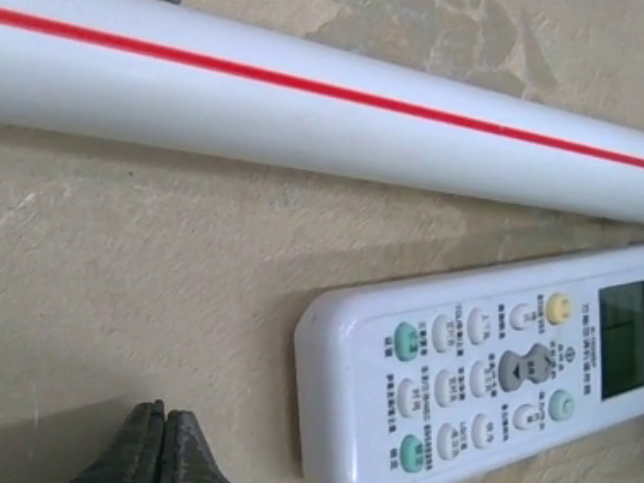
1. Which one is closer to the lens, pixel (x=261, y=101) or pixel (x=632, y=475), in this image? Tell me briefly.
Depth-wise, of pixel (x=261, y=101) and pixel (x=632, y=475), the nearer is pixel (x=261, y=101).
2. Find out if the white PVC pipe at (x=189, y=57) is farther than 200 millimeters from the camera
no
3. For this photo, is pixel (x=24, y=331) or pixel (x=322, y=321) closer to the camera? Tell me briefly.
Checking pixel (x=24, y=331) against pixel (x=322, y=321), the one with less depth is pixel (x=24, y=331).
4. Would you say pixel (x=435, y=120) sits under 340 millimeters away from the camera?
yes
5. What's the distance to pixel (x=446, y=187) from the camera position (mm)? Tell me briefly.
The distance between the lens and pixel (x=446, y=187) is 176 millimeters.
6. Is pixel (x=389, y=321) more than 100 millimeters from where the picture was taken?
yes
